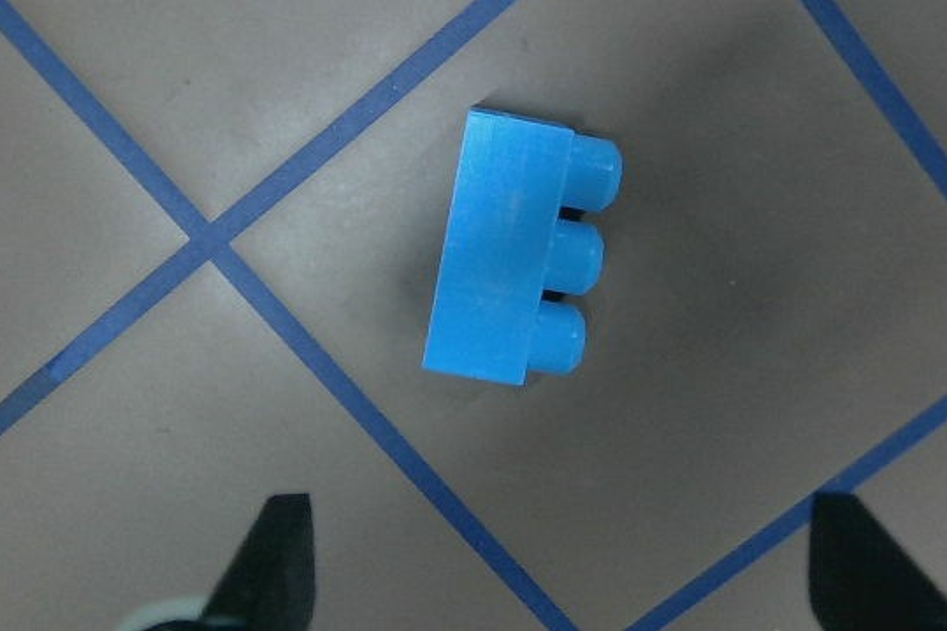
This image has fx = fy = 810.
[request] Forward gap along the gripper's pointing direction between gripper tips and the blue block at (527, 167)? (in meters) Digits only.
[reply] 0.128
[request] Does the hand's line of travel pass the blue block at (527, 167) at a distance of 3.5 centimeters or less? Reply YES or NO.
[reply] NO
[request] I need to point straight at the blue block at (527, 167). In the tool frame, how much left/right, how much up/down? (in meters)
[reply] left by 0.005 / up by 0.059
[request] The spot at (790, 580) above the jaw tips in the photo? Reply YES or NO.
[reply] NO
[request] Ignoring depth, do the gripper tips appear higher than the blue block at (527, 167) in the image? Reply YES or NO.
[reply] NO
